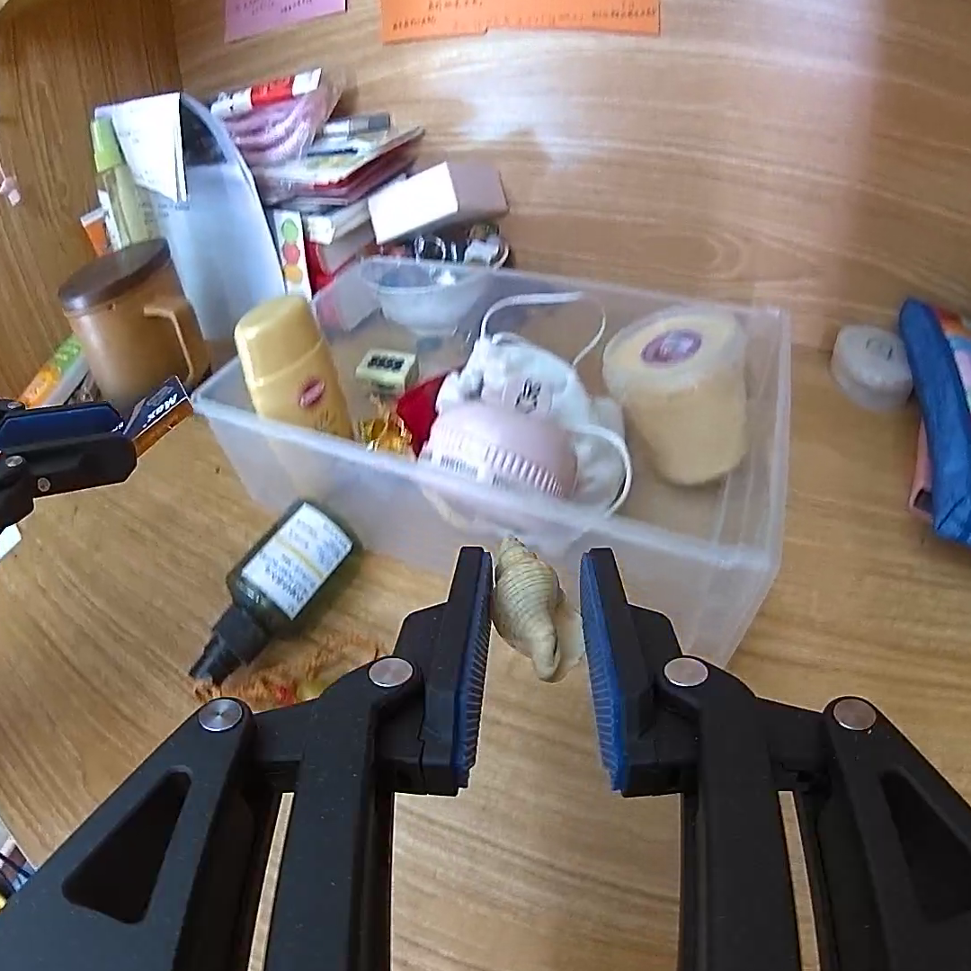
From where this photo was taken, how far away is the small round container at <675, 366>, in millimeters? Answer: Roughly 232 mm from the viewpoint.
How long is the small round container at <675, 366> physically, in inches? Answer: I'd guess 3.4 in.
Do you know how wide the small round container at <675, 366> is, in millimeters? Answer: I'd say 59 mm.
